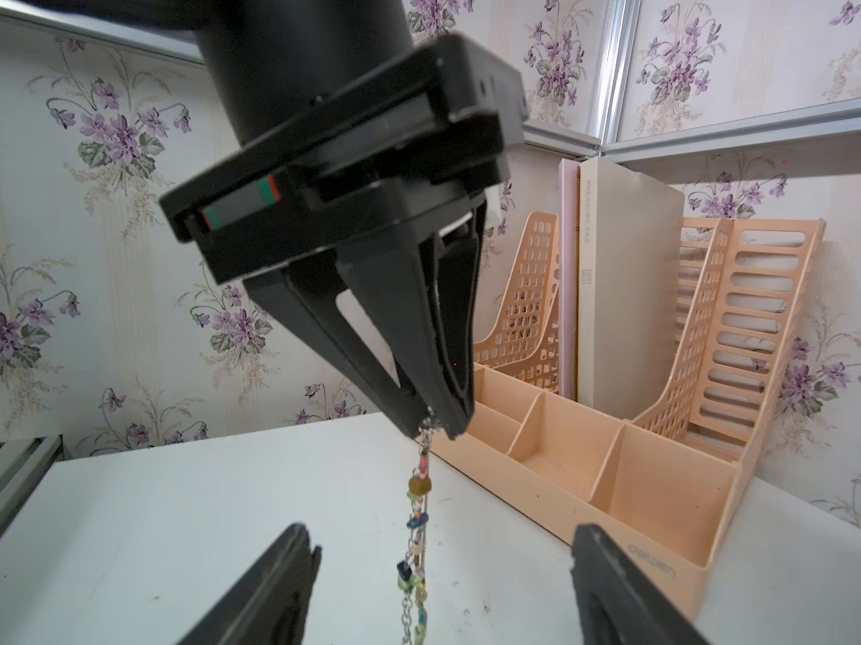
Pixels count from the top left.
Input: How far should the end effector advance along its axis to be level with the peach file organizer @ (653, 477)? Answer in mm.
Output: 171mm.
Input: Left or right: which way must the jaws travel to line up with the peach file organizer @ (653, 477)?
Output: Right.
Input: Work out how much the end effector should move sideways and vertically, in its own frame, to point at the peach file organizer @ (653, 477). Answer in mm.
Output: 182mm to the right, then 158mm down.
